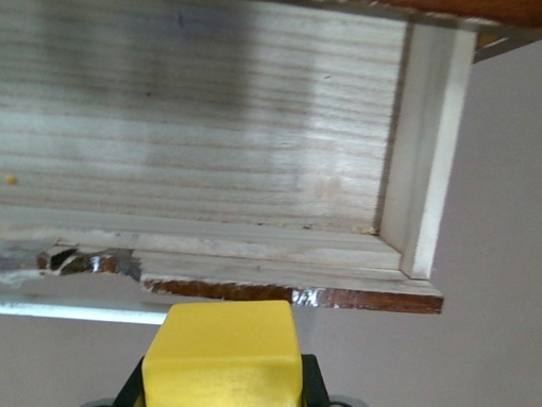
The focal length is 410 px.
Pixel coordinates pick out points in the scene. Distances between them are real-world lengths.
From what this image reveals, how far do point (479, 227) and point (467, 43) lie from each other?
0.24 m

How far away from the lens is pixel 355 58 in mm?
239

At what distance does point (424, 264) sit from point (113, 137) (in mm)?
184

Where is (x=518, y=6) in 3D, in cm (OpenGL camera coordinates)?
(9.0, 7.1, -15.6)

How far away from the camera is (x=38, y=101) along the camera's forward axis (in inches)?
8.95

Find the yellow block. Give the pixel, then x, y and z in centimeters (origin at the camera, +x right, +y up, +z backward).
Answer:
(221, 383), at (-1.5, -5.6, -12.4)

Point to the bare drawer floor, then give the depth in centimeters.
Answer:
[180, 128], 23.7 centimeters

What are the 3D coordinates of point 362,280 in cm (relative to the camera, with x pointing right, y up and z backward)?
(4.6, -3.8, -20.5)

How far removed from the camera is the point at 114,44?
226 mm

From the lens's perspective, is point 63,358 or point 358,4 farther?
point 63,358

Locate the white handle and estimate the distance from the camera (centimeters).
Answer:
(51,306), 22.6 centimeters

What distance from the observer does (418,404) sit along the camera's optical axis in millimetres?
407

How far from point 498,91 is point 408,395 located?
0.983 feet

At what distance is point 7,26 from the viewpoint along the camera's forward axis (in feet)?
0.72

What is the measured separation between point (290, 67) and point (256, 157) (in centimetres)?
5.4

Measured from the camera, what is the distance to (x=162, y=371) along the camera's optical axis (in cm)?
12.4

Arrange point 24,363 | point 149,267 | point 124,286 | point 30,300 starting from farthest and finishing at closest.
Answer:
point 24,363 → point 124,286 → point 30,300 → point 149,267

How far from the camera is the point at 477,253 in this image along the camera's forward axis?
39.2 cm

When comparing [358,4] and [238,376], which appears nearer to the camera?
[238,376]

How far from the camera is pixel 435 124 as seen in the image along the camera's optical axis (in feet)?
0.66
